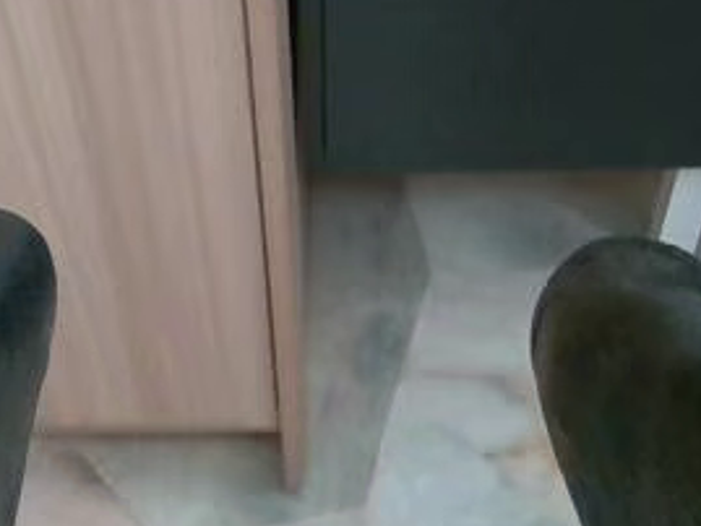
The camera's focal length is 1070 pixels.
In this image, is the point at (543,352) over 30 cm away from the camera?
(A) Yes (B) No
(B) No
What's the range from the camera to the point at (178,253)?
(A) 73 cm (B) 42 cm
(A) 73 cm
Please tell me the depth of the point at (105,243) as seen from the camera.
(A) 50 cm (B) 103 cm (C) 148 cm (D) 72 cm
(D) 72 cm
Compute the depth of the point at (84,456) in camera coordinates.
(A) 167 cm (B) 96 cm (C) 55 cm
(B) 96 cm
